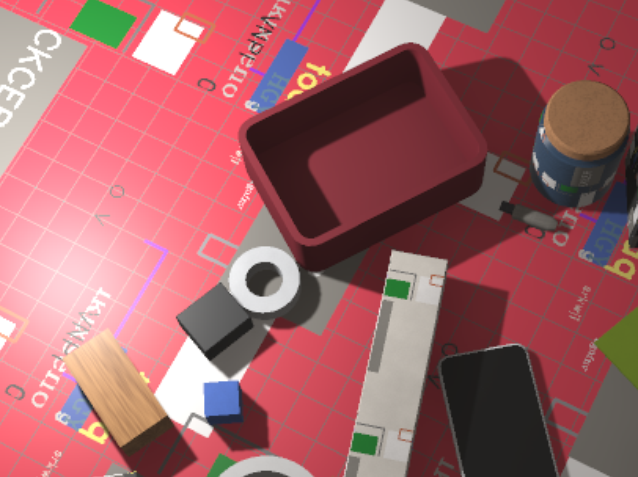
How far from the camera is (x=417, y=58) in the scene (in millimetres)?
1110

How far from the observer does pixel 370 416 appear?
998 mm

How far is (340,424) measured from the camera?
103.6cm

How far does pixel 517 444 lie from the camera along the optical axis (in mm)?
1013

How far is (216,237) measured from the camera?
110.7cm

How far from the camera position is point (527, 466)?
1.006 meters

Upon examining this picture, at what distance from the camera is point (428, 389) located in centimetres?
104.3

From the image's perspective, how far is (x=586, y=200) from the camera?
1080 millimetres
